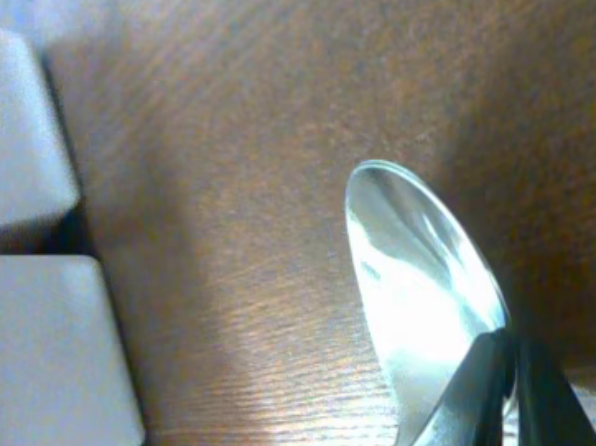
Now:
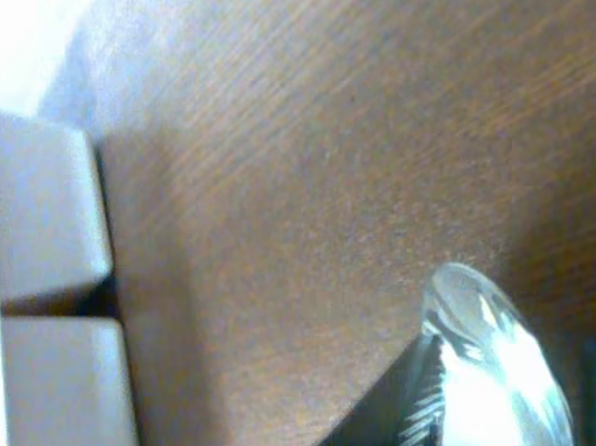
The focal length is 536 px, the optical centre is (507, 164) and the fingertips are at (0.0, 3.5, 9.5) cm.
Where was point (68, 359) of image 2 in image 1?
[37, 302]
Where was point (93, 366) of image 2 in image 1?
[67, 308]
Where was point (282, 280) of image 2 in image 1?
[307, 196]
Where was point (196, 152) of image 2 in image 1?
[178, 47]
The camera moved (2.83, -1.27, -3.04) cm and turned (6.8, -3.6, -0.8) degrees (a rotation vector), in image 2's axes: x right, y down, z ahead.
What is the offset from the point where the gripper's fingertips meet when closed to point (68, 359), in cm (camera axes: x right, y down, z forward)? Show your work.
Match in image 1: (37, 302)
Lens distortion: small
Without the rotation = (37, 302) rotated by (-6.8, 3.6, 0.8) degrees = (76, 357)
Disparity in x = 76 - 68 = 8 px, too small to triangulate
Depth by eye ≈ 22.8 cm
Right of the camera ≈ -18.9 cm
Down from the camera ≈ 8.4 cm
Offset = (right, down, depth) - fingertips = (-18.9, 8.4, 22.8) - (0.0, 3.5, 9.5) = (-18.9, 4.9, 13.3) cm
Between the fingers? no
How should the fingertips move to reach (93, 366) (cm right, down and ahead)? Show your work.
Match in image 1: (67, 308)
Lens distortion: small, but the shift is too small to rely on once the turn is undone
Depth by eye ≈ 23.6 cm
Right of the camera ≈ -18.5 cm
Down from the camera ≈ 9.0 cm
Offset = (right, down, depth) - fingertips = (-18.5, 9.0, 23.6) - (0.0, 3.5, 9.5) = (-18.5, 5.5, 14.1) cm
Between the fingers? no
